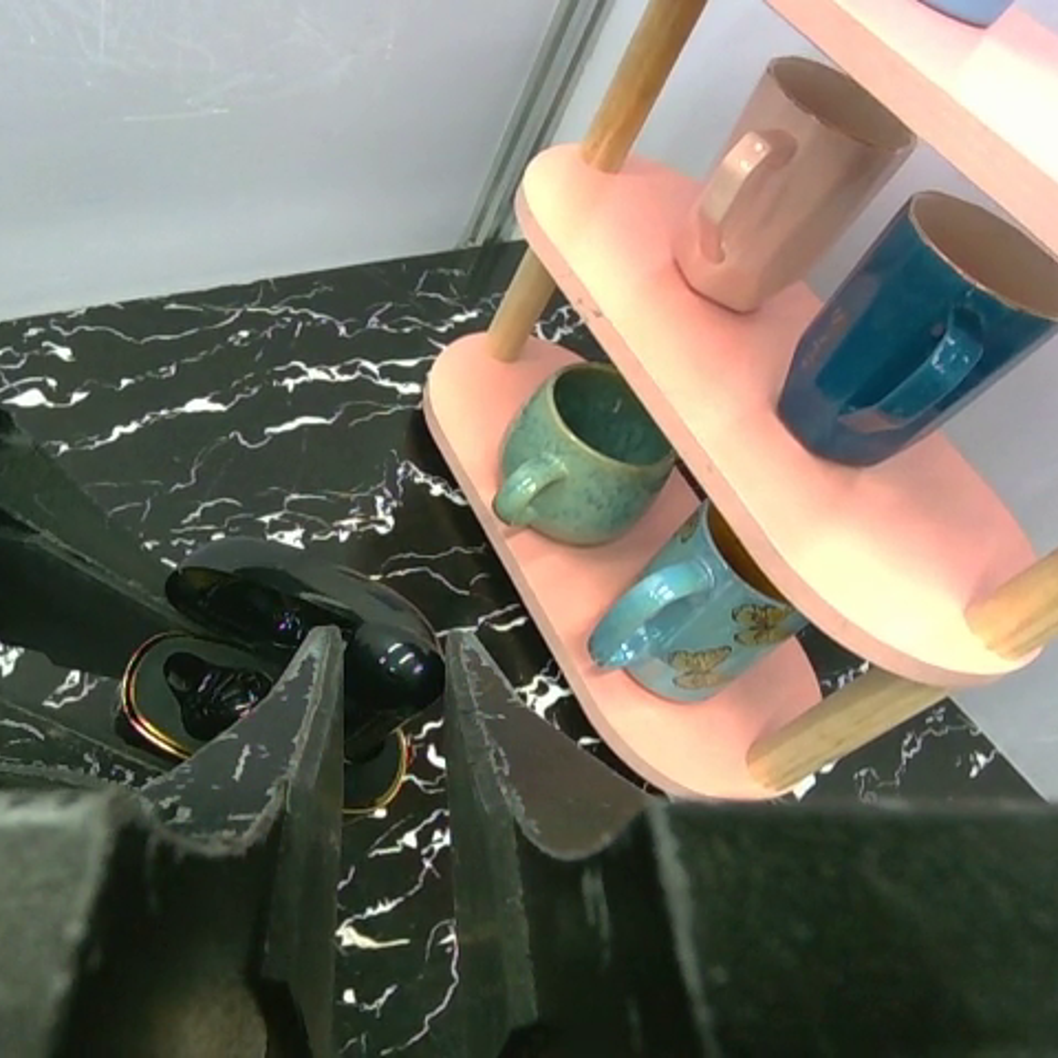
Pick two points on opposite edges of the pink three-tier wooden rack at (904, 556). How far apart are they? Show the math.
Real size ≈ 35.3 cm
Opposite edges: (519, 192), (915, 714)
Apparent size = √((915 − 519)² + (714 − 192)²) = 655 px
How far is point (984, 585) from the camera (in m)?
0.413
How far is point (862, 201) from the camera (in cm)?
42.9
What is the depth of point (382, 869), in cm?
44.2
